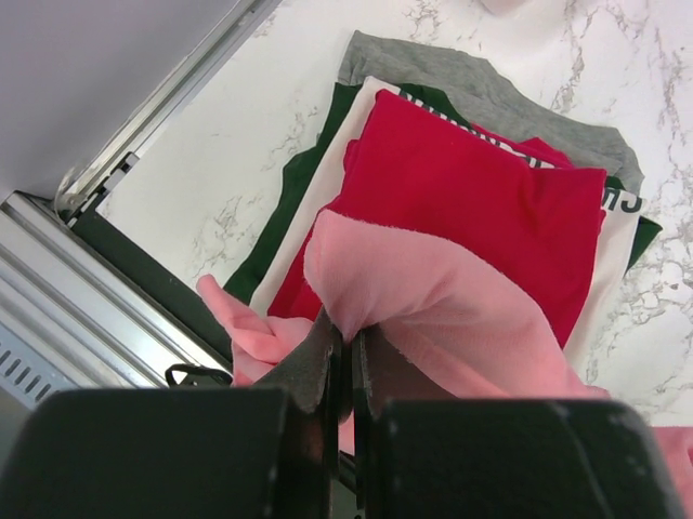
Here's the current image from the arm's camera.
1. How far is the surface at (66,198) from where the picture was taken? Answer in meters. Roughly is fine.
0.38 m
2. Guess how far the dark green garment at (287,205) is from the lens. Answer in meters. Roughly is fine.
0.35 m
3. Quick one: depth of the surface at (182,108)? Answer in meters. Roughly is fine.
0.38 m
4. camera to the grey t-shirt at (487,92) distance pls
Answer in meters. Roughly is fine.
0.38 m
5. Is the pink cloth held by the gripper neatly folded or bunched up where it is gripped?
Bunched up
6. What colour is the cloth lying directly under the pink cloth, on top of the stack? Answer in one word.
Red
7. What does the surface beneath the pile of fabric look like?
It is a white surface with a grey marble-like veined pattern.
